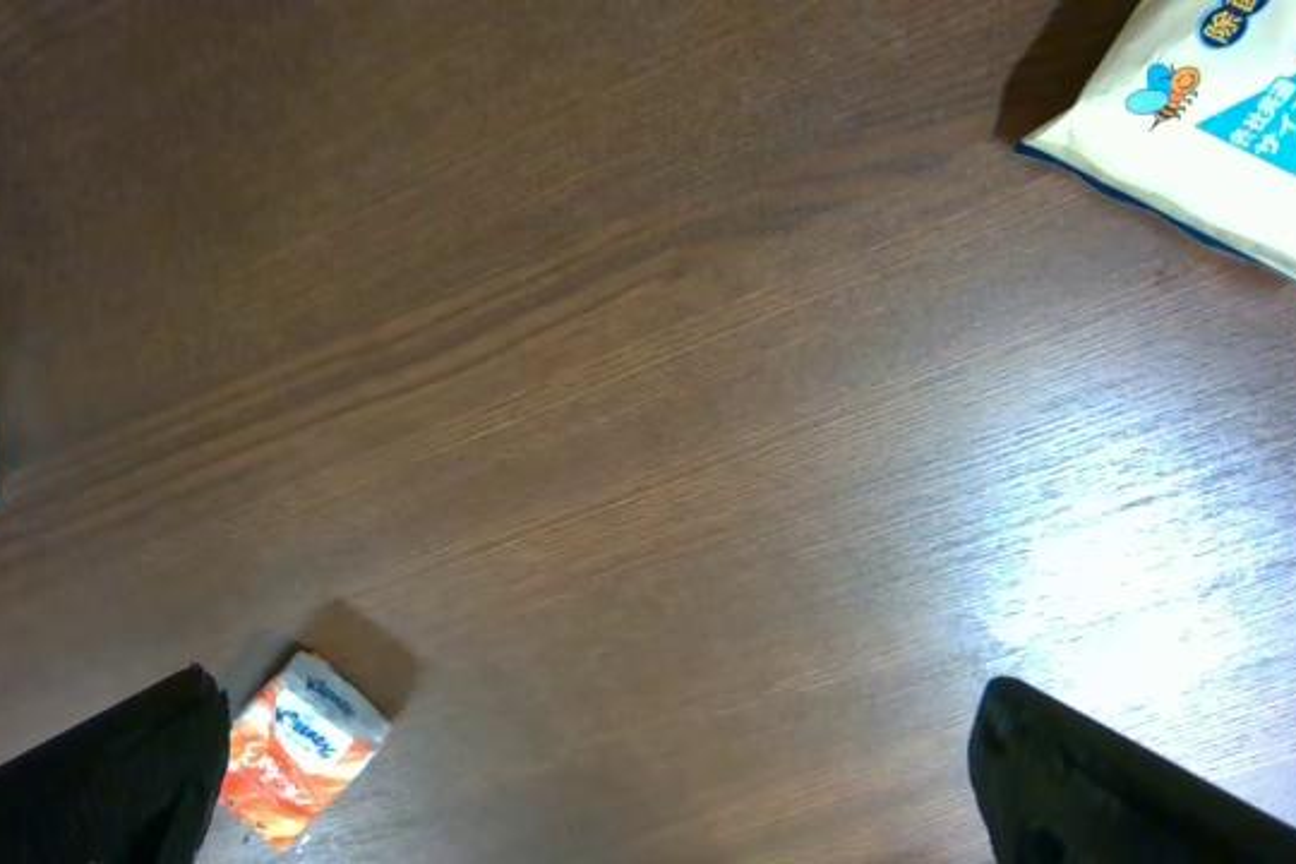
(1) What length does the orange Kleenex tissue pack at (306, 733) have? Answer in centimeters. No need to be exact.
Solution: approx. 8 cm
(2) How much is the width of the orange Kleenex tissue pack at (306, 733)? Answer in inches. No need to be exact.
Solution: approx. 2 in
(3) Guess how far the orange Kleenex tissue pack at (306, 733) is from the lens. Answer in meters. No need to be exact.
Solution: approx. 0.33 m
